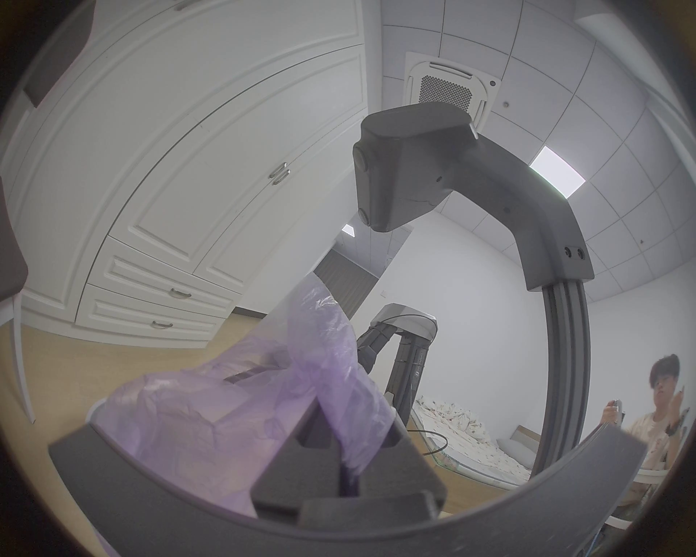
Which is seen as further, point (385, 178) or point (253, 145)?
point (253, 145)

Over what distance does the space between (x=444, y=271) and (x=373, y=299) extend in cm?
109.2

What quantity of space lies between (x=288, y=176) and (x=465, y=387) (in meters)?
2.844

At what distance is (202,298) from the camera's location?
0.790m

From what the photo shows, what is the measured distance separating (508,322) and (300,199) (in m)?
2.950

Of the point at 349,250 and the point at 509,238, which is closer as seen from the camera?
the point at 509,238

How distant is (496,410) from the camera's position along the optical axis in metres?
1.761

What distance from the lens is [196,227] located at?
592mm

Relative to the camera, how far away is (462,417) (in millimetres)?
1708

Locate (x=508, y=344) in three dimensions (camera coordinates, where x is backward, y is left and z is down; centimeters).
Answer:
(-201.1, -223.0, 90.1)

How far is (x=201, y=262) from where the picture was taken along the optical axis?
0.690 meters

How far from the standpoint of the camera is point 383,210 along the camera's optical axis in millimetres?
148

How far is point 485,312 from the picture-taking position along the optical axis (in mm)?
2200

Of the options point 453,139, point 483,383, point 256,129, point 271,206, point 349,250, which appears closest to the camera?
point 453,139

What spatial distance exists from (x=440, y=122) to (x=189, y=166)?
72.1cm

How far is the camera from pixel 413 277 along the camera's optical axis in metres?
2.527

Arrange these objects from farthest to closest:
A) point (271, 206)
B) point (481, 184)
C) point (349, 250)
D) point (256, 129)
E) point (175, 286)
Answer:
point (349, 250) → point (271, 206) → point (175, 286) → point (256, 129) → point (481, 184)

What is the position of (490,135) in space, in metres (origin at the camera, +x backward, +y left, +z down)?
(-1.252, -1.387, -1.396)

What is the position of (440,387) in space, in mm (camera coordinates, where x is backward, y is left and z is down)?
(-2020, -1172, 1361)

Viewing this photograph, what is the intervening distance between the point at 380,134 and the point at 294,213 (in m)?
1.057

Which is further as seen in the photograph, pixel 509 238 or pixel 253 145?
pixel 509 238

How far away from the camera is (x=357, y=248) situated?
591.8cm

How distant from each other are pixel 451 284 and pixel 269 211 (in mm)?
2419
